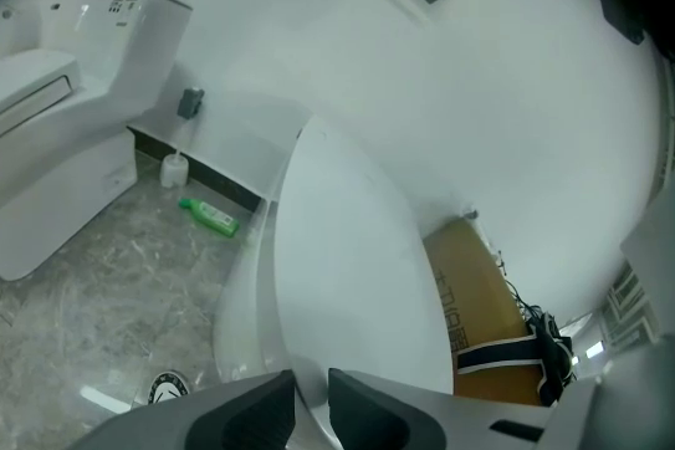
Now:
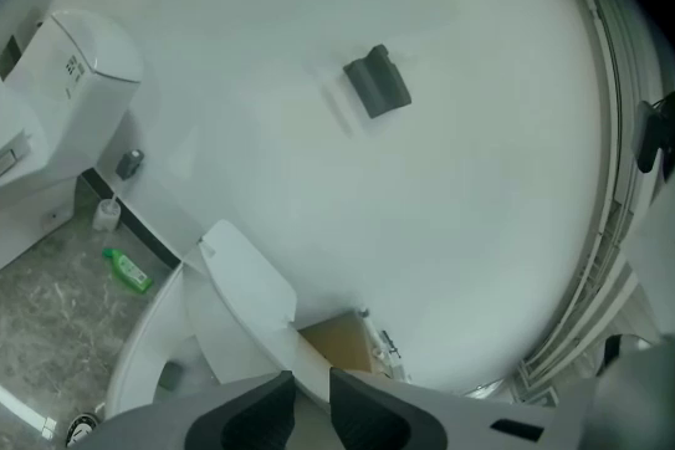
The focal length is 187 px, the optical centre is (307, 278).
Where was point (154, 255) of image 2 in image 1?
[233, 202]
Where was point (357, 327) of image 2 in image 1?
[471, 232]
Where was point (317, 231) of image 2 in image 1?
[410, 121]
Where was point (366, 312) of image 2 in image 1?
[475, 213]
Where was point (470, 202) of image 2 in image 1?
out of view
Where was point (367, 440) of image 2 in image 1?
on the gripper
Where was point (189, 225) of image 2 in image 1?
[267, 152]
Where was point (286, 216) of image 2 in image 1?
[374, 110]
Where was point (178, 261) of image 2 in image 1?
[260, 200]
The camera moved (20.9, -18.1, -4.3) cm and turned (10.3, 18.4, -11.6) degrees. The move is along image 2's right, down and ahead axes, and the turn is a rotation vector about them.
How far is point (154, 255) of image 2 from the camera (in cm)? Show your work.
Match in image 1: (233, 202)
Lens distortion: too large to triangulate
Depth ≈ 73.1 cm
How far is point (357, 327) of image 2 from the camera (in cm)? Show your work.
Match in image 1: (471, 232)
Lens distortion: too large to triangulate
Depth ≈ 86.9 cm
